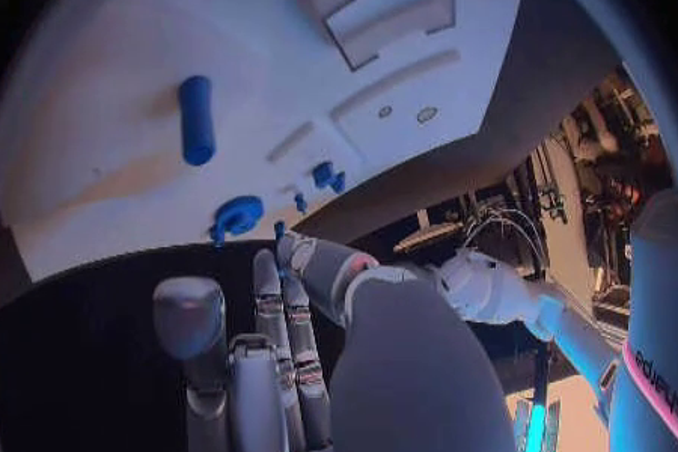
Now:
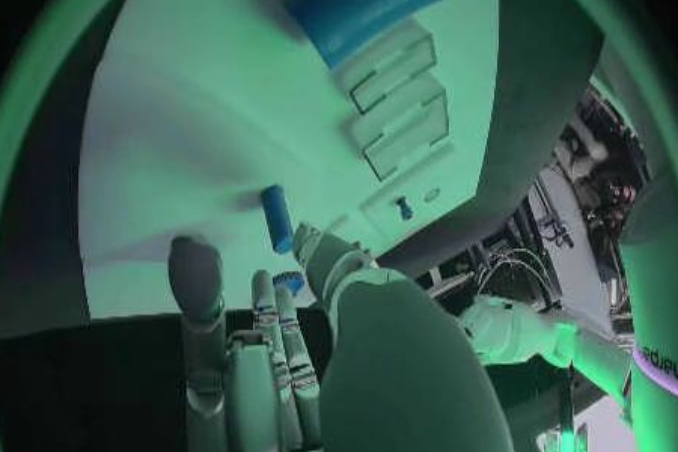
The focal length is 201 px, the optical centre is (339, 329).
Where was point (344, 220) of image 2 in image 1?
[308, 129]
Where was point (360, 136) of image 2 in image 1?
[322, 3]
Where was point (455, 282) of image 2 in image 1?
[443, 229]
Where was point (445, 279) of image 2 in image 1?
[432, 225]
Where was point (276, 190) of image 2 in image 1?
[199, 82]
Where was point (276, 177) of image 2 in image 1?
[203, 66]
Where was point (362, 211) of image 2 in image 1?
[332, 120]
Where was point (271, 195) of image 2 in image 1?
[191, 88]
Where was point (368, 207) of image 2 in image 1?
[340, 115]
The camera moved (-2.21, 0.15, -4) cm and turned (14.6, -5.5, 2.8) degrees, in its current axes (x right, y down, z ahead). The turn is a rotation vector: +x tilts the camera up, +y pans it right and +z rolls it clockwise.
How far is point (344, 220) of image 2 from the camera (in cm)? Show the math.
Same point in image 1: (308, 129)
Lens distortion: too large to triangulate
Depth by eye ~ 20.9 cm
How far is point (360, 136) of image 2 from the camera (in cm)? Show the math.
Same point in image 1: (322, 3)
Lens distortion: too large to triangulate
Depth by eye ~ 11.2 cm
